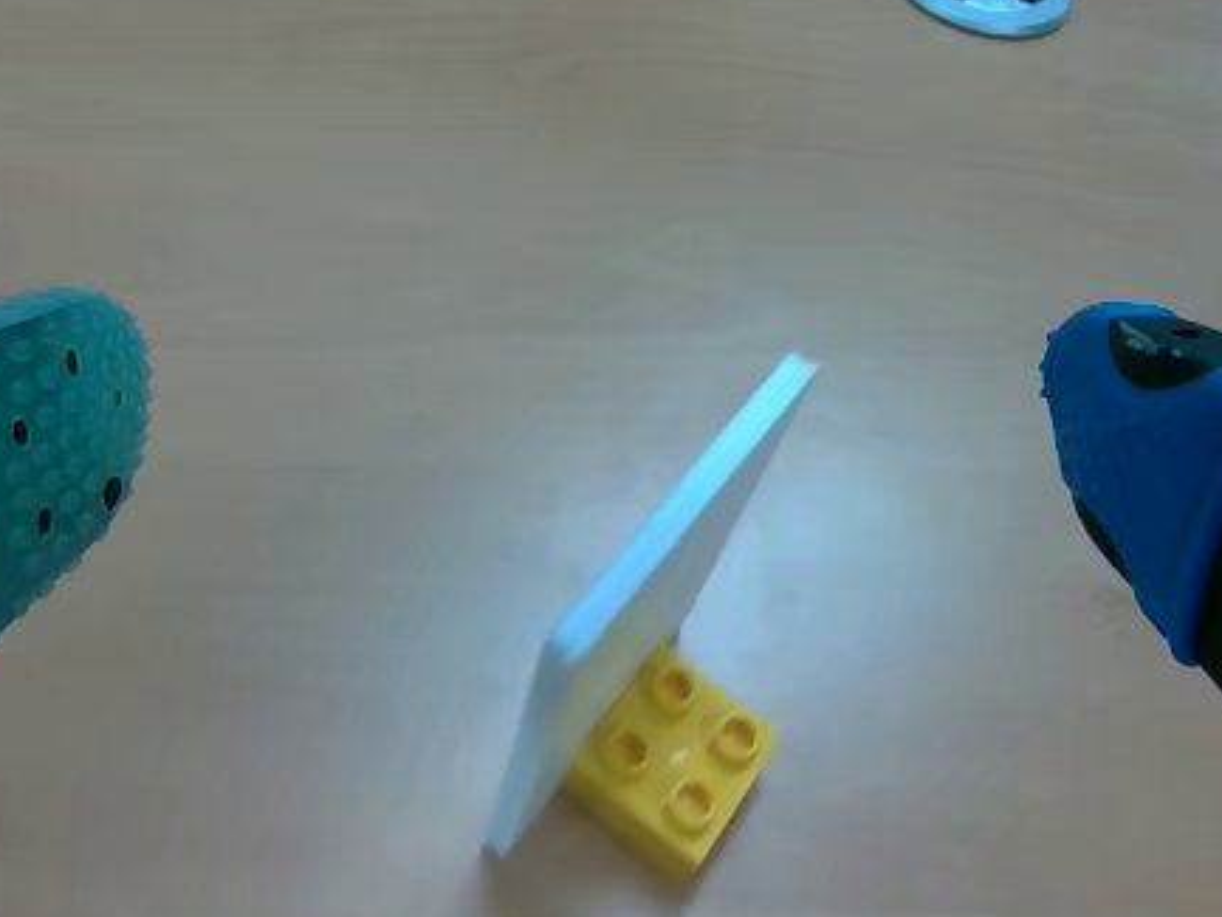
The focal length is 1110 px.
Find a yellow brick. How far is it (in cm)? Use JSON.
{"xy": [664, 771], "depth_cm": 22.3}
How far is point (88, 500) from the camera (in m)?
0.101
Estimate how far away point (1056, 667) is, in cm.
27.7
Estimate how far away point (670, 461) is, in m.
0.295
